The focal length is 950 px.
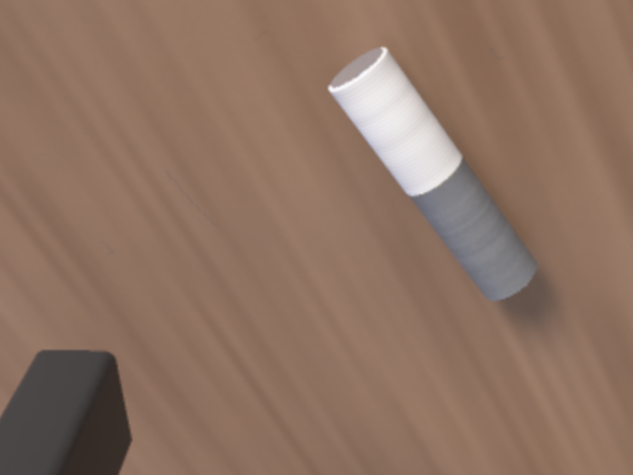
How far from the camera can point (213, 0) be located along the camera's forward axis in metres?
0.143

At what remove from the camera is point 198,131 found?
153mm

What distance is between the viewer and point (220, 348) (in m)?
0.173

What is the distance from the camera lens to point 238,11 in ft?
0.470

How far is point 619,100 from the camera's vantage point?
14.3 centimetres

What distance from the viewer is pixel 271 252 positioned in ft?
0.534

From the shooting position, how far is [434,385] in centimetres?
17.3

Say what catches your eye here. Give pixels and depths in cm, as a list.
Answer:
- battery [434,173]: 14.1 cm
